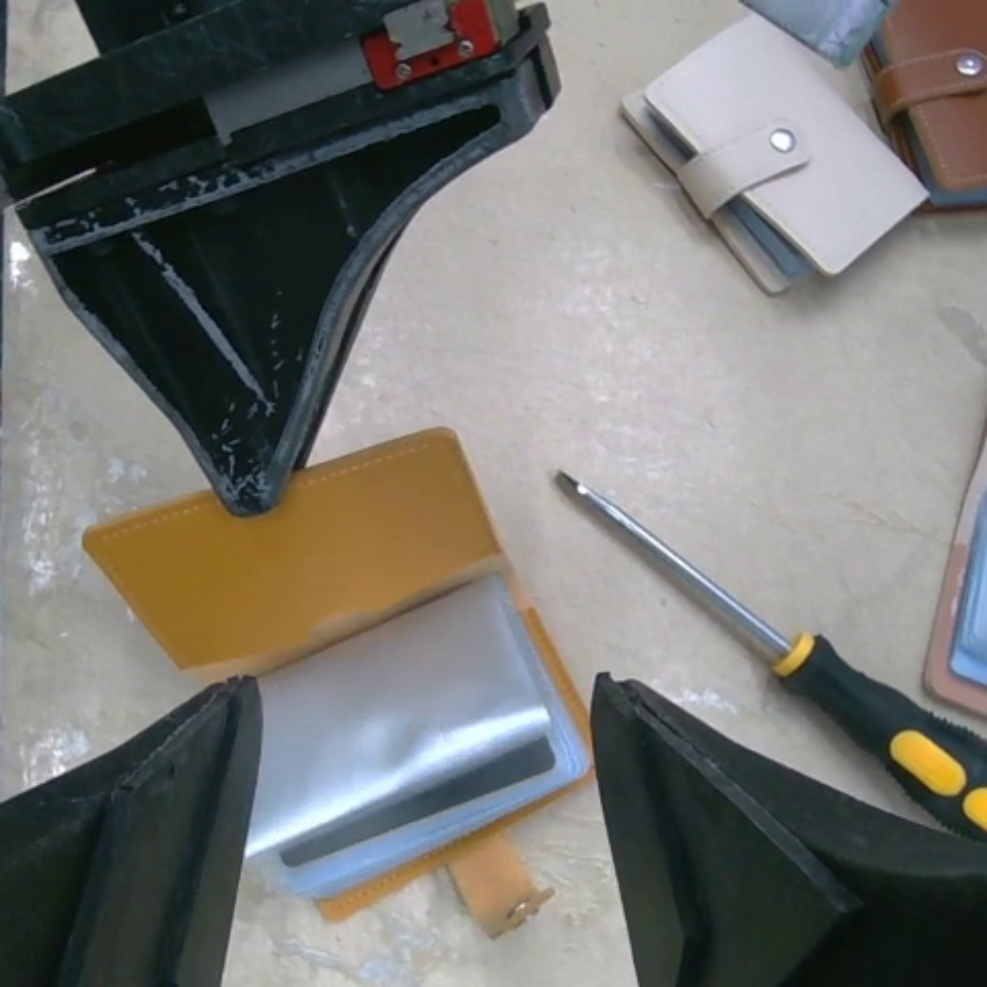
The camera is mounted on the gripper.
**Question:** How far in front of the end effector tip, along its axis, is the slim screwdriver at (809, 659)?
**Answer:** 8.3 centimeters from the fingertips.

**Question:** In gripper-forward terms, how far away is the mustard-yellow stitched leather card holder at (295, 566) from the tips?
**Answer:** The mustard-yellow stitched leather card holder at (295, 566): 6.8 centimeters.

**Question:** State the lateral offset of the slim screwdriver at (809, 659) with respect to the gripper tips.
**Answer:** I'd say 12.4 centimeters right.

